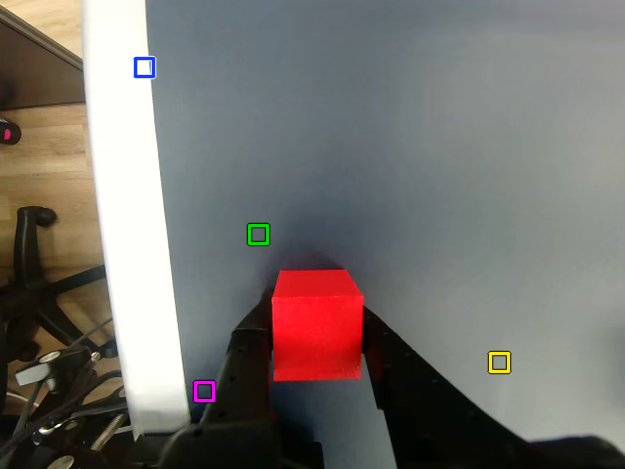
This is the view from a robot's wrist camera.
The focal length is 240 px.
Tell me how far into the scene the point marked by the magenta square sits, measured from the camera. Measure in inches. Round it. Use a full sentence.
Along the camera's viewing axis, the point marked by the magenta square is 6 inches out.

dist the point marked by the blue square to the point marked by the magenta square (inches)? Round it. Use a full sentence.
The actual distance between the point marked by the blue square and the point marked by the magenta square is close to 8 inches.

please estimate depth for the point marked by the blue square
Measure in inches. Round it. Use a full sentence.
The distance between the lens and the point marked by the blue square is 6 inches.

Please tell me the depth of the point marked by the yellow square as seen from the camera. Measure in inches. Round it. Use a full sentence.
The depth of the point marked by the yellow square is 6 inches.

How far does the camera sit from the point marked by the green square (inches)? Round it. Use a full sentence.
The range from the camera to the point marked by the green square is 6 inches.

